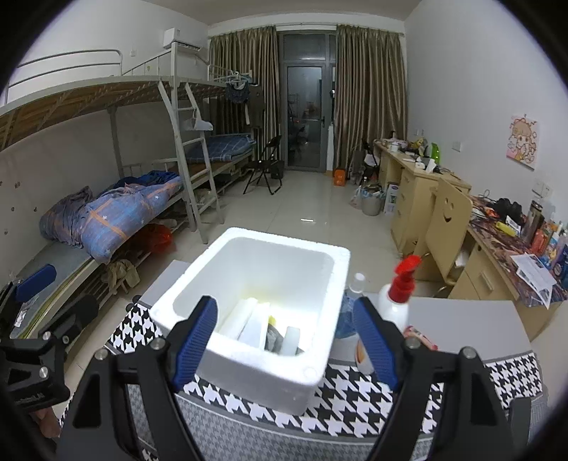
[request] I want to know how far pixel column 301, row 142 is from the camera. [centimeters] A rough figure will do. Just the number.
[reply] 352
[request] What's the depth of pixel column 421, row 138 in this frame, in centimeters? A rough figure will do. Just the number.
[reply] 205
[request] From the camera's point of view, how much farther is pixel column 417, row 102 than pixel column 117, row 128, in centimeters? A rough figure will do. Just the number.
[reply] 55
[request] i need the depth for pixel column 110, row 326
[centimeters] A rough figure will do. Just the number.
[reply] 104
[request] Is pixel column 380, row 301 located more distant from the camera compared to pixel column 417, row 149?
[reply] No
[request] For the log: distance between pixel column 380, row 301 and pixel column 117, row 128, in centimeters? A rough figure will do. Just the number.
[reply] 274
